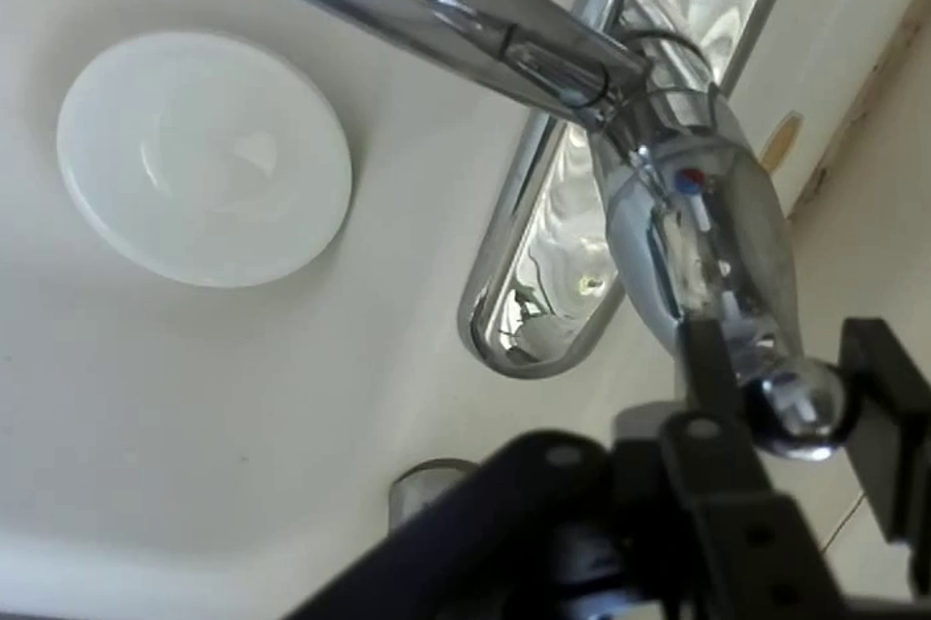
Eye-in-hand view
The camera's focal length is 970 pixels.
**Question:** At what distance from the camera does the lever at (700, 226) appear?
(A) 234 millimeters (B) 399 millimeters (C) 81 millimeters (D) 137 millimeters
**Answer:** (A) 234 millimeters

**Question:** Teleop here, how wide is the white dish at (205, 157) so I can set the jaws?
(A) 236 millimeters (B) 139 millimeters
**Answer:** (B) 139 millimeters

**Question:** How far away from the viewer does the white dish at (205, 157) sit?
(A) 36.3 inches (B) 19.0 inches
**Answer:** (B) 19.0 inches

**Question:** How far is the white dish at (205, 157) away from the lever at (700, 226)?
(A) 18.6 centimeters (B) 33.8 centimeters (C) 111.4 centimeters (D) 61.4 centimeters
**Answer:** (B) 33.8 centimeters

